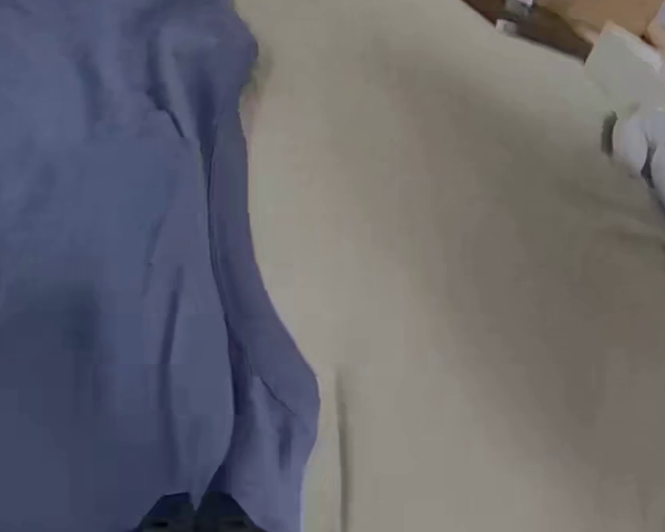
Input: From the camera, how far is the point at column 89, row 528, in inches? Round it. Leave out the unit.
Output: 4
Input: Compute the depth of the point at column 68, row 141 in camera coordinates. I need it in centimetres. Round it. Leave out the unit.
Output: 18
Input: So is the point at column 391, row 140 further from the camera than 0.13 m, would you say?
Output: yes
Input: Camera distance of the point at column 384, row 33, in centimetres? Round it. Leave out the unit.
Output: 34
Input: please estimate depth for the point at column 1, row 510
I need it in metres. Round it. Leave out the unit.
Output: 0.10
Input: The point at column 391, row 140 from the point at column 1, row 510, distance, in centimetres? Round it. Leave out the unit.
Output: 25
